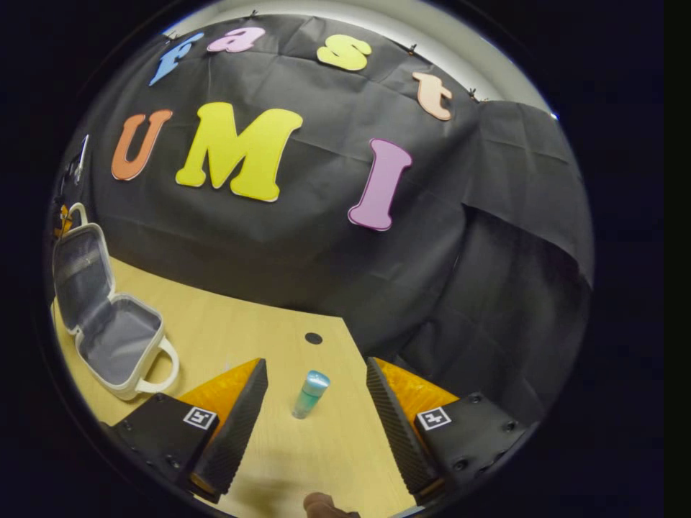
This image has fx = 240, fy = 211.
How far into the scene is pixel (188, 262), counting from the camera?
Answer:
approximately 0.613 m
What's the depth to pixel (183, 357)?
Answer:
approximately 0.376 m
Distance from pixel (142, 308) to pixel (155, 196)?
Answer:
approximately 0.406 m
